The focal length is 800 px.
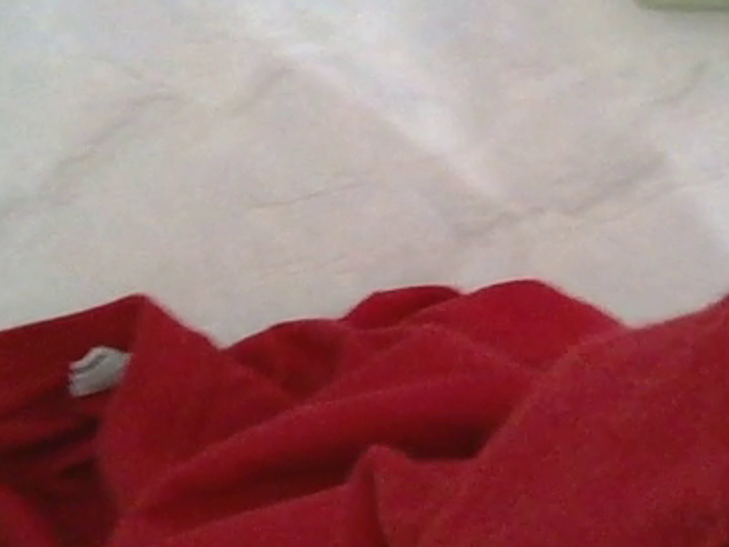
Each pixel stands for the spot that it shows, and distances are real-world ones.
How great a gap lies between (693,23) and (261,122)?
31.4 centimetres

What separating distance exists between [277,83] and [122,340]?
0.496 ft

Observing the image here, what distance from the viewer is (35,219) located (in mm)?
295

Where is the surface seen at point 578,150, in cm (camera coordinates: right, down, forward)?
(11.3, -6.5, 41.3)

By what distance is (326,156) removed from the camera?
352 millimetres

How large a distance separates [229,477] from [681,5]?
0.446 meters

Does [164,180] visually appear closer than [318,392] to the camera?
No

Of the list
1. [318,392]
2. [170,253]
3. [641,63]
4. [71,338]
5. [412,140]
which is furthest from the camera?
[641,63]

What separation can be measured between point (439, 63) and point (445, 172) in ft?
0.212

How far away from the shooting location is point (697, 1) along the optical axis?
19.51 inches

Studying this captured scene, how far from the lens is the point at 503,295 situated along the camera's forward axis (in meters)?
0.290

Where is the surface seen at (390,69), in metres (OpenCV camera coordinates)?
(0.014, -0.098, 0.388)

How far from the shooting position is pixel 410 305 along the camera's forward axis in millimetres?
308

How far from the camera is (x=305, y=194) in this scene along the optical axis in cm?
34.0

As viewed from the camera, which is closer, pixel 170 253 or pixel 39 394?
pixel 39 394

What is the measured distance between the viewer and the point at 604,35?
1.515 feet

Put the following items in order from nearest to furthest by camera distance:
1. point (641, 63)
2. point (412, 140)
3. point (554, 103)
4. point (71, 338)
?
point (71, 338), point (412, 140), point (554, 103), point (641, 63)

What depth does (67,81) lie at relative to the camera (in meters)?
0.322

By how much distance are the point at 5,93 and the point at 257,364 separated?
14.9 cm

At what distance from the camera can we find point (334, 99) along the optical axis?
36.7 cm

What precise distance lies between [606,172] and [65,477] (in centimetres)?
29.8

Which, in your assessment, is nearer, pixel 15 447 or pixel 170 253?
pixel 15 447

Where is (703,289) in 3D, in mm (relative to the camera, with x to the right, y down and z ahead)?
(179, 8, 405)
